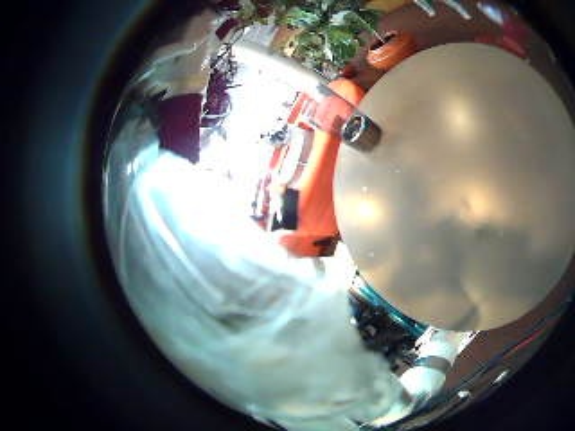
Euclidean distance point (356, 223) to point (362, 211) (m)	0.046
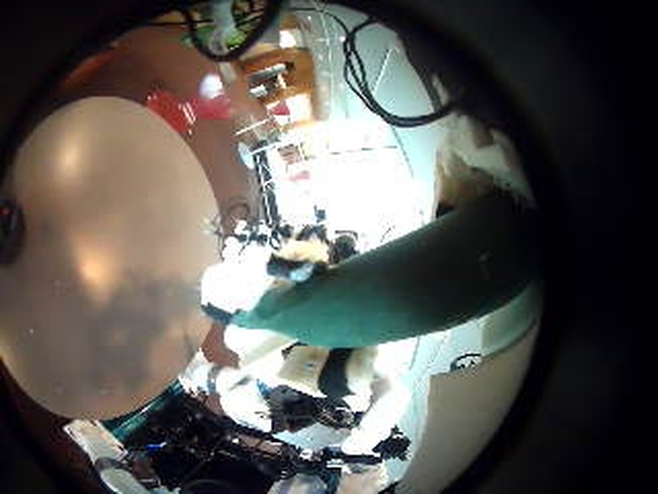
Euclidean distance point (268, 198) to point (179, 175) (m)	2.764
